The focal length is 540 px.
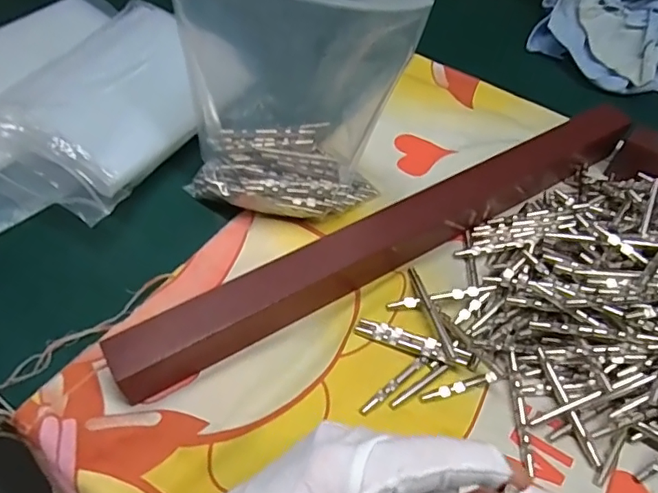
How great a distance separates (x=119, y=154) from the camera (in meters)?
0.365

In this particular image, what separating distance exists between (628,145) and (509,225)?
11.6cm

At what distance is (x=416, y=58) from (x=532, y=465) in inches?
13.75

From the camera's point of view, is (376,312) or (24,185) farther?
(24,185)

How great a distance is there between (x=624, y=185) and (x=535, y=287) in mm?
124

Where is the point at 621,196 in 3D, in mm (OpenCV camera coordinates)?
(211, -36, 386)

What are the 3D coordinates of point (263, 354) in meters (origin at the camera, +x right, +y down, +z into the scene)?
(-0.038, 0.062, 0.309)

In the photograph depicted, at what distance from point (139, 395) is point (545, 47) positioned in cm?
46.4

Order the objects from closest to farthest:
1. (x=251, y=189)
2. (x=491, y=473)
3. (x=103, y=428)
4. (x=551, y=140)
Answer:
(x=491, y=473) → (x=103, y=428) → (x=251, y=189) → (x=551, y=140)

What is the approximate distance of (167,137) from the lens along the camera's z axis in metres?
0.388

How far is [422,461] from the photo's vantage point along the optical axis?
184 mm

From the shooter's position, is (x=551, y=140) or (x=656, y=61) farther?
(x=656, y=61)

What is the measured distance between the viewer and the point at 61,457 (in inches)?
10.92

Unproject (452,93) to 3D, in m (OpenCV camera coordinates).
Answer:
(0.107, -0.133, 0.465)

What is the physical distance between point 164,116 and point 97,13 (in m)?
0.191

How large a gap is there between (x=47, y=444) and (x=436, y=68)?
408mm

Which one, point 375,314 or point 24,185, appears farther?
point 24,185

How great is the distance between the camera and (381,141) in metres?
0.423

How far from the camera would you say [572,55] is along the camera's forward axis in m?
0.485

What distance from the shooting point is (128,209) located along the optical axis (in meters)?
0.371

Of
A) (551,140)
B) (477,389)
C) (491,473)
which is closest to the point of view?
(491,473)

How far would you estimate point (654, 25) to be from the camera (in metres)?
0.462

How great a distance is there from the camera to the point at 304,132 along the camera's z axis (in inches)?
14.92
